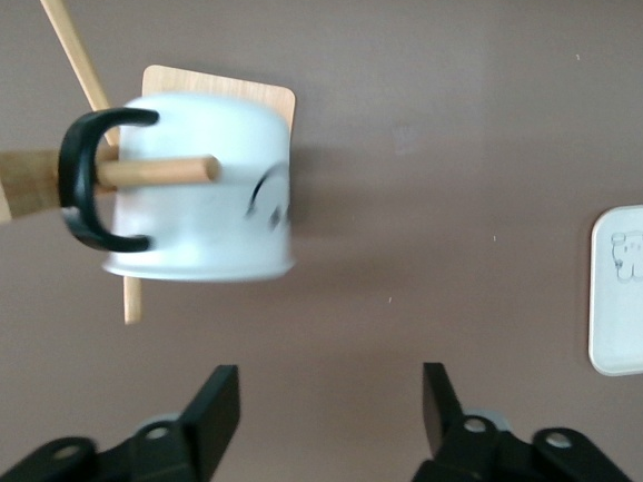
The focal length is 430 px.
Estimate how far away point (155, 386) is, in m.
0.527
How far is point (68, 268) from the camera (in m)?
0.493
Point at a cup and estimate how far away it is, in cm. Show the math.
Pixel: (220, 230)
Edge pixels: (59, 187), (288, 187)
Apparent span = 288 − 59 = 229 px
Actual span ≈ 10.4 cm
Distance = focal length × actual span / apparent span = 430 × 10.4 / 229 = 19.5 cm
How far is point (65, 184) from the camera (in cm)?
16.1
